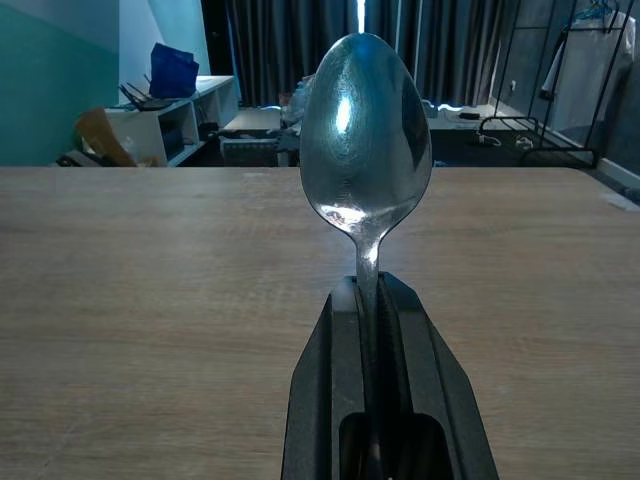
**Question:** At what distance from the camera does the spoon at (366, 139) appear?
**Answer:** 0.121 m

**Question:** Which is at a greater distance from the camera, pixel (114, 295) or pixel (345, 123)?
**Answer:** pixel (114, 295)

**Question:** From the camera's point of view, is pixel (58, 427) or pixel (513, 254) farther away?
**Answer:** pixel (513, 254)

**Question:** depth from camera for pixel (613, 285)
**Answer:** 0.328 m

